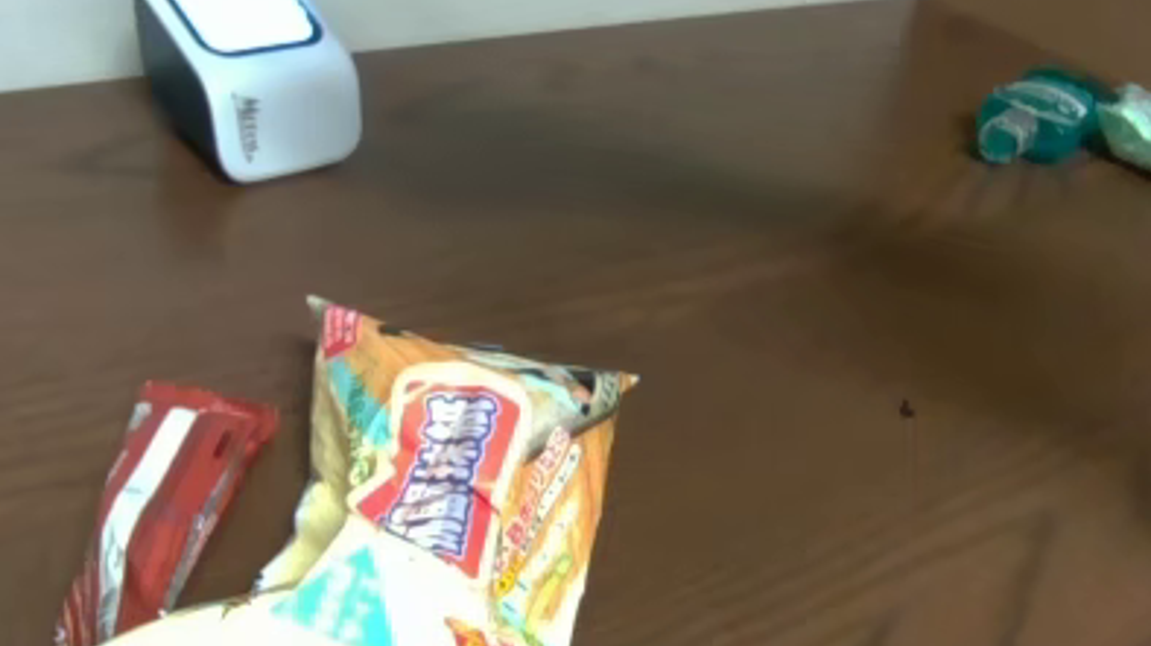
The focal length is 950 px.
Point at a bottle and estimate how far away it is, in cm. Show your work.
Pixel: (1035, 124)
Endpoints: (977, 116), (1094, 116)
Size in pixels = 1094 - 977 = 117 px
Actual size ≈ 8.4 cm
Distance from the camera = focal length · actual size / size in pixels = 950 · 8.4 / 117 = 68.2 cm
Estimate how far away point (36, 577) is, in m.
0.308
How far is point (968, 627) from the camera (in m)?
0.350
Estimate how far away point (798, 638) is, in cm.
33.5
